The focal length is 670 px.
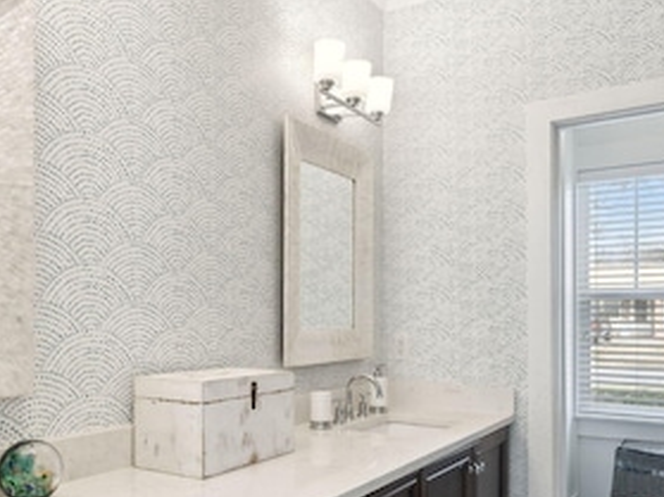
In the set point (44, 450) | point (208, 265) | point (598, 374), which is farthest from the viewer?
point (598, 374)

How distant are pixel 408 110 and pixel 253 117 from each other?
1.05 meters

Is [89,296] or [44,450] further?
[89,296]

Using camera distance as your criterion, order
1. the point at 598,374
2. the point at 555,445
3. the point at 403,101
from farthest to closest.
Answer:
1. the point at 598,374
2. the point at 403,101
3. the point at 555,445

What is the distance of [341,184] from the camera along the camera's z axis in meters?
2.81

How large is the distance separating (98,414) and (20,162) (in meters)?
0.65

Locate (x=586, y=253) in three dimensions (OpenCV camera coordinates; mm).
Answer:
(1537, 60, 4335)

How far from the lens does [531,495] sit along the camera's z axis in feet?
8.90

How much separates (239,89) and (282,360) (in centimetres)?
94

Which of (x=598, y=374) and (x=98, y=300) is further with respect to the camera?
(x=598, y=374)

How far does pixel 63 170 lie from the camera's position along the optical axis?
1586 mm

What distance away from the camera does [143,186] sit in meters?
1.83

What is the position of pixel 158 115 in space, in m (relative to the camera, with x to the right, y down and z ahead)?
(-0.50, -0.37, 1.91)

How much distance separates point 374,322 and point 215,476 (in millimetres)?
1467

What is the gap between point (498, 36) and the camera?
3025 mm

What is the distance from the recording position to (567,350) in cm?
397

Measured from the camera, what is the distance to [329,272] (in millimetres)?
2670

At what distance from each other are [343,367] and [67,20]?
1704mm

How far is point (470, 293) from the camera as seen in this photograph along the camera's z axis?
2925mm

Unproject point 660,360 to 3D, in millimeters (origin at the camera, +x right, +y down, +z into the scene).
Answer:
(1886, 678, 4068)

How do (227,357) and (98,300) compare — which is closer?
(98,300)

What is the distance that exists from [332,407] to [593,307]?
2.44 m

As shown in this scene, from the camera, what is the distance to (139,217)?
180 cm
